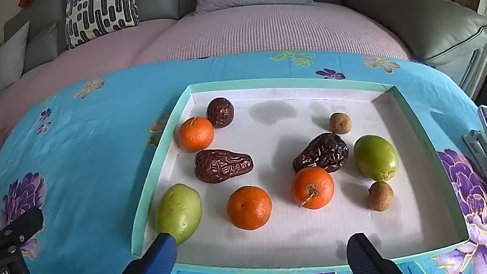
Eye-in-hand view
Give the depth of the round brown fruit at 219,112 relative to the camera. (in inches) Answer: 9.7 inches
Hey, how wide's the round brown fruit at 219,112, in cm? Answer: 3.0 centimeters
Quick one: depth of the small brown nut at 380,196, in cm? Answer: 18.0 centimeters
